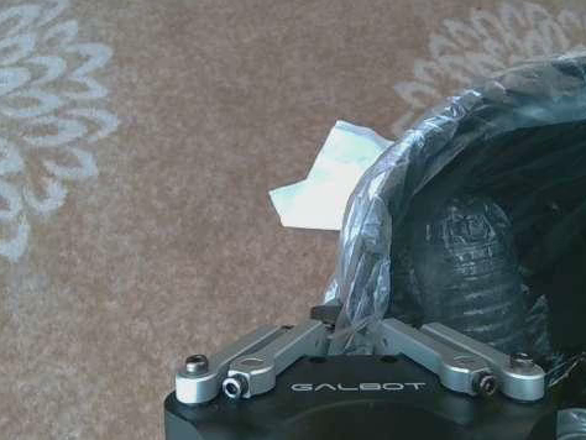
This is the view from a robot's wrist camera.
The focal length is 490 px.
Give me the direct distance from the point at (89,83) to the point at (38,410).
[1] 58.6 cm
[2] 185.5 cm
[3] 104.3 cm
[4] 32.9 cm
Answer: 4
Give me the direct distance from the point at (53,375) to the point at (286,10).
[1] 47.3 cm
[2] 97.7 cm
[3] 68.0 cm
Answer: 1
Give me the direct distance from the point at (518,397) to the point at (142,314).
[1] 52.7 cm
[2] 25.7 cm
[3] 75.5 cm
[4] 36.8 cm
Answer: 4
